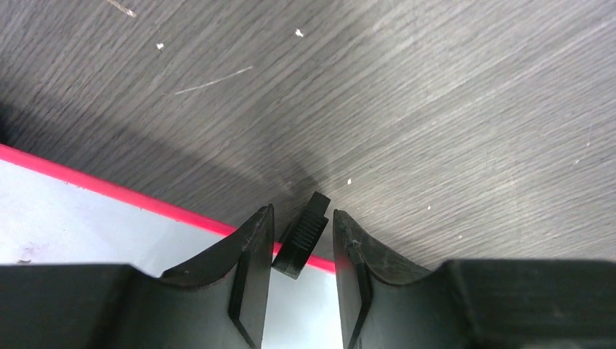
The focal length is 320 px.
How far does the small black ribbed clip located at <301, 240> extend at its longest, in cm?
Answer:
4.2 cm.
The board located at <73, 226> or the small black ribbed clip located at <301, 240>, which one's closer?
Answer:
The small black ribbed clip.
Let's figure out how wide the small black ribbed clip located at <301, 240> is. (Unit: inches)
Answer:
0.6 in.
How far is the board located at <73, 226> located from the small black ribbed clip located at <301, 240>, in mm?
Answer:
146 mm.
